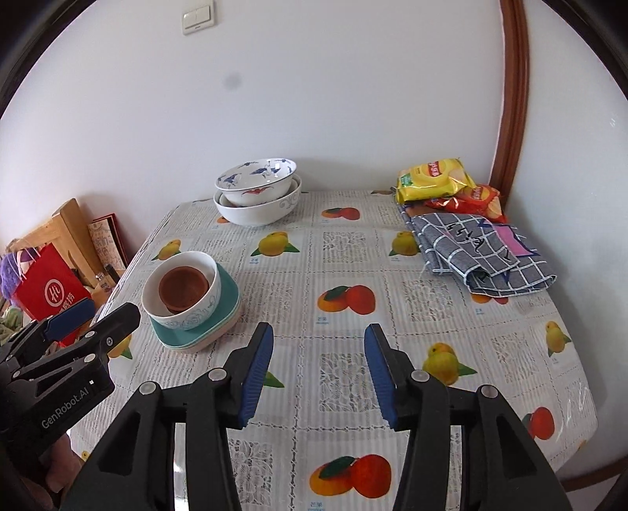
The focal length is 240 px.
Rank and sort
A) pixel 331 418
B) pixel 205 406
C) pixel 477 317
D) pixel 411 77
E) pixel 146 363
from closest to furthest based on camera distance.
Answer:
1. pixel 205 406
2. pixel 331 418
3. pixel 146 363
4. pixel 477 317
5. pixel 411 77

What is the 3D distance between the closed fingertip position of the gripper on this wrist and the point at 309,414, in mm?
163

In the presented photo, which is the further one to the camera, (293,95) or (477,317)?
(293,95)

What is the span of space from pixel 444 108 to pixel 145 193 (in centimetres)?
89.8

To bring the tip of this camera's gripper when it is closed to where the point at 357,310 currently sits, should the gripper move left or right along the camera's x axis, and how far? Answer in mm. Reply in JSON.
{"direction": "right", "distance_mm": 53}

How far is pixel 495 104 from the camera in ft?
1.385

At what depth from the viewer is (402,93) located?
17.75 inches

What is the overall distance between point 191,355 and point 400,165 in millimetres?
626

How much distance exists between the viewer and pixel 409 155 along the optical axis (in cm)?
55.7

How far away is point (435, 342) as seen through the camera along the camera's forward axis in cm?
28.8

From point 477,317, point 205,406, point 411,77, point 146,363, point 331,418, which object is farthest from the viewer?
point 411,77

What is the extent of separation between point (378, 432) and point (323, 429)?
0.060 meters

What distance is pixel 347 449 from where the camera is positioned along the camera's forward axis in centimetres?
20.1

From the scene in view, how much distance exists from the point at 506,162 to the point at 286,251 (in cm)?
67.2

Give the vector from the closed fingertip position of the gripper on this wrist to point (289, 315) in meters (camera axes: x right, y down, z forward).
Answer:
(-0.042, 0.030, 0.206)

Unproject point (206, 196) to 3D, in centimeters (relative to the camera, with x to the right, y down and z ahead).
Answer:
(-32.3, -20.6, 62.0)

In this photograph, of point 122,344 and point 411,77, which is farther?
point 411,77

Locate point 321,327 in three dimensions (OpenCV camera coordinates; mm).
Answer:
(4, 80, 320)

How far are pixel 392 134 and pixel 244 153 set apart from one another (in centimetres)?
37.9

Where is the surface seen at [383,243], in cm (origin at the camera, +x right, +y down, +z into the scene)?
(12.1, -4.6, 43.9)

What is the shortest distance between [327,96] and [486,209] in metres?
0.444

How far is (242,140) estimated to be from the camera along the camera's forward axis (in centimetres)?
52.9

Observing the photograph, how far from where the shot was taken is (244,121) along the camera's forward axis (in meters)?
0.498

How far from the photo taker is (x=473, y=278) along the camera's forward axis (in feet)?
1.086

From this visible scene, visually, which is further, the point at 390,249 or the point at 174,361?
the point at 390,249

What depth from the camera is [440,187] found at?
17.88 inches

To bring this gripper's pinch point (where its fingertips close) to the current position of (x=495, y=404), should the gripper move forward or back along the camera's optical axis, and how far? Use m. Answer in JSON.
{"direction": "back", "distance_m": 0.073}
